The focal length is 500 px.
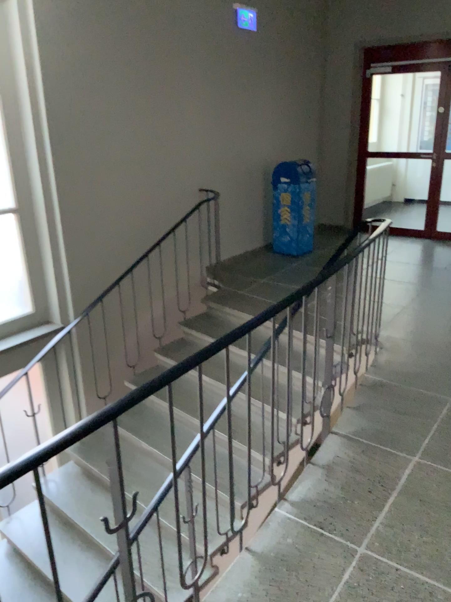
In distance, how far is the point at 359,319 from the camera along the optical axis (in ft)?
10.1

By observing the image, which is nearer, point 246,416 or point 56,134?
point 246,416

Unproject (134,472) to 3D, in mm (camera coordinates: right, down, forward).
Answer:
(-613, 1205, 3400)

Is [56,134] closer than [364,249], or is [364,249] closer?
[364,249]

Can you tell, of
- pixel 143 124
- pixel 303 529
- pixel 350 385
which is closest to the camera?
pixel 303 529

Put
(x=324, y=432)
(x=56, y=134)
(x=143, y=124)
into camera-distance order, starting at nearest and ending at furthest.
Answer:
(x=324, y=432) → (x=56, y=134) → (x=143, y=124)

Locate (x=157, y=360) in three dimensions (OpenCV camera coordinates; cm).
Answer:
(-60, 58, 447)

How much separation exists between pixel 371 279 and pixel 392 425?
970mm

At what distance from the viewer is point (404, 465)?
237 cm

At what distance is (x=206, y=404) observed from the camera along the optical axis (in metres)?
3.83

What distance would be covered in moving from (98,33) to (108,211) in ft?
4.51

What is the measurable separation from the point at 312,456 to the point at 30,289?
2689 millimetres

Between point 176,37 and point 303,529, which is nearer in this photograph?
point 303,529

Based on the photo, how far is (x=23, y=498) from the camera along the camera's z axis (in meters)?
3.74

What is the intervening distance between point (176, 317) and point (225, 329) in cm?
57

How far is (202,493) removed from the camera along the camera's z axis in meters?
2.61

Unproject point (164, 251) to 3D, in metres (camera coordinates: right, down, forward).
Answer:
(-0.58, -0.41, 4.86)

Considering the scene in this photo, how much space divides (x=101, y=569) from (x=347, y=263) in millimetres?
2505

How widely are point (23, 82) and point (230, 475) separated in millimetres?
3089

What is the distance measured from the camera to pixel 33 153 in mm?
3754

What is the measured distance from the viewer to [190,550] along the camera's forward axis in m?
2.70

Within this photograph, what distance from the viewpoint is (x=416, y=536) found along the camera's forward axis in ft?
6.53

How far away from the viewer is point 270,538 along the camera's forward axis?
199 centimetres
